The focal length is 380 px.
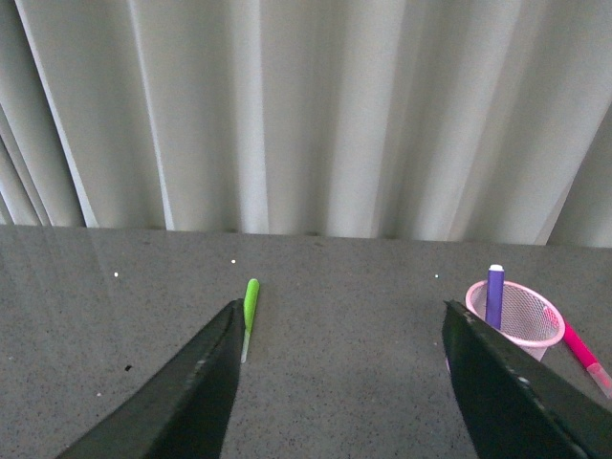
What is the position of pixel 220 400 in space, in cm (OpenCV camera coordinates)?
(-1.9, 3.6, 8.3)

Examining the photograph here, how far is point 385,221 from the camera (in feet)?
2.207

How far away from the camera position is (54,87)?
1.664 feet

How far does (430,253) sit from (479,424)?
569 mm

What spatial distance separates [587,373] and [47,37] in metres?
0.769

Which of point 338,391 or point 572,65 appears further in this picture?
point 572,65

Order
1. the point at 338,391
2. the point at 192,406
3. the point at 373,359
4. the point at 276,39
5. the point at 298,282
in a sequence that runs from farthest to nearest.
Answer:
the point at 298,282 → the point at 276,39 → the point at 373,359 → the point at 338,391 → the point at 192,406

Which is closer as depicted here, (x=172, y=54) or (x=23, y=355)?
(x=23, y=355)

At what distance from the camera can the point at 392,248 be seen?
640mm

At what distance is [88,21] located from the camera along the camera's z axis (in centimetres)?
49.3

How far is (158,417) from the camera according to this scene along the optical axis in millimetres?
62

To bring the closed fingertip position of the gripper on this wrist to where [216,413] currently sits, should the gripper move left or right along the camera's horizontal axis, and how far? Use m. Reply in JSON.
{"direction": "left", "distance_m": 0.028}

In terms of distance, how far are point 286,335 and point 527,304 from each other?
27.3 cm

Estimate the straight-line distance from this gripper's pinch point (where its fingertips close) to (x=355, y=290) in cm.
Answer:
44.6

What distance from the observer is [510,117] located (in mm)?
571

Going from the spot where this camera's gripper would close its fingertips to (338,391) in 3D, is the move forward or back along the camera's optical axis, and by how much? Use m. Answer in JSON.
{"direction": "forward", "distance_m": 0.298}

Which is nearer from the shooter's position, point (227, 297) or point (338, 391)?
point (338, 391)

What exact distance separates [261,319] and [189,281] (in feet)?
0.425

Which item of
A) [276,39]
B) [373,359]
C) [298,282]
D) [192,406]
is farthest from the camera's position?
[298,282]

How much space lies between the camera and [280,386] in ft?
1.317

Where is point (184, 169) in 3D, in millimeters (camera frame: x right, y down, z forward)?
(-191, -102, 599)

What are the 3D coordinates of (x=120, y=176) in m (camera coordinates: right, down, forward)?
(-0.303, -0.096, 0.623)

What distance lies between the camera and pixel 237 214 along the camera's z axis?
2.203ft

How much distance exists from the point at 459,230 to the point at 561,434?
0.650 meters

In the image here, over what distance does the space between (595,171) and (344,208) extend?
0.408 metres

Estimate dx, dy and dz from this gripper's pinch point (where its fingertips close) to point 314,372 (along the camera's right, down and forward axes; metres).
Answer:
(0.000, 0.130, 0.318)

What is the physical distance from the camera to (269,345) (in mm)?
448
